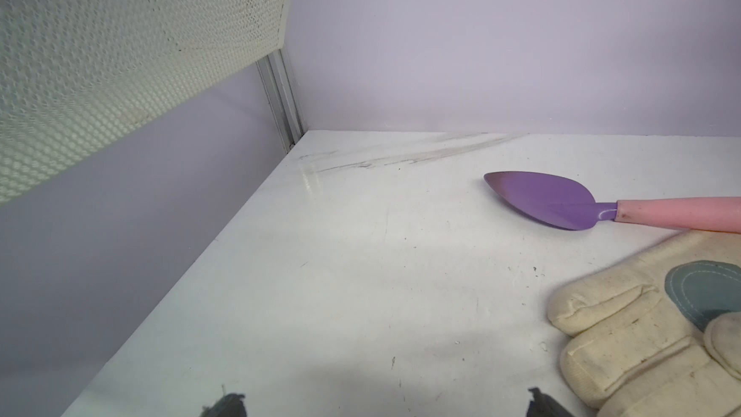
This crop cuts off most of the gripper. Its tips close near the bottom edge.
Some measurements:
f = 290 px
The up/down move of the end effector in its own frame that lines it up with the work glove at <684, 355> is 3.0 cm down.
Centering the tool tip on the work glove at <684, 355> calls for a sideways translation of 15.9 cm right.
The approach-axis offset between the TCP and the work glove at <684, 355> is 5.1 cm.
